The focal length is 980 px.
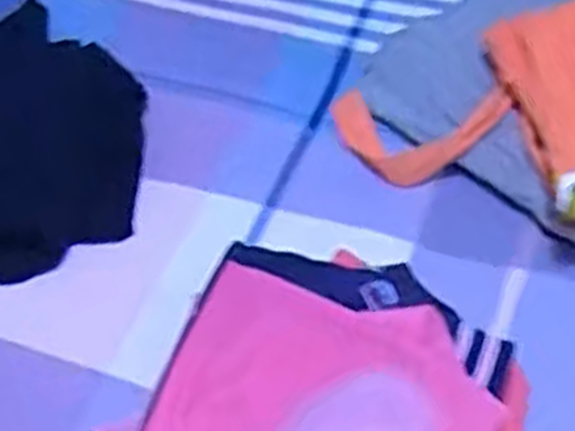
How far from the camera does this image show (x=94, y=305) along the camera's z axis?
2.606 ft

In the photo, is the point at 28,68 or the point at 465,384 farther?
the point at 28,68

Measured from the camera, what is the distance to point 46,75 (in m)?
0.91

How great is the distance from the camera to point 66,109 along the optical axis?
0.88 meters

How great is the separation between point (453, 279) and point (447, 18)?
26.4 centimetres

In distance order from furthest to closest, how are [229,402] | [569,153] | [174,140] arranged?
[174,140], [569,153], [229,402]

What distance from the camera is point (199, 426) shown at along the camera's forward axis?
642 mm

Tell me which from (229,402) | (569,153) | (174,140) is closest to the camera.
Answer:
(229,402)

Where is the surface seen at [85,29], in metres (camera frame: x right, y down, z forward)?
(-0.193, -0.178, 0.925)

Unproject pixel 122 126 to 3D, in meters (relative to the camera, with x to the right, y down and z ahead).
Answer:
(-0.145, -0.078, 0.853)

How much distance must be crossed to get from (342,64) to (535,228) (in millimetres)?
239

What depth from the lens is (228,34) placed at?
3.104 ft

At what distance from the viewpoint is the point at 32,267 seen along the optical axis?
2.616 feet

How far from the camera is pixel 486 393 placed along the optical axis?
656 millimetres

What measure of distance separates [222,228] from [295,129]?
12.0 centimetres

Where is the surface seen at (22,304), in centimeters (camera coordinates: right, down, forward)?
(-21.4, 7.2, 79.2)

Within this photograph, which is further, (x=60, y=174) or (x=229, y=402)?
(x=60, y=174)

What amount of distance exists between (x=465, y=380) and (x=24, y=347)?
35.7cm

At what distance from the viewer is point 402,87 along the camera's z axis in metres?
0.88

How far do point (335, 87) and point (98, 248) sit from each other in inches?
10.23

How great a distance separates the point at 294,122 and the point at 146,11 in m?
0.20

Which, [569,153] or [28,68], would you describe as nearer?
[569,153]

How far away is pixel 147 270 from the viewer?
2.626 feet
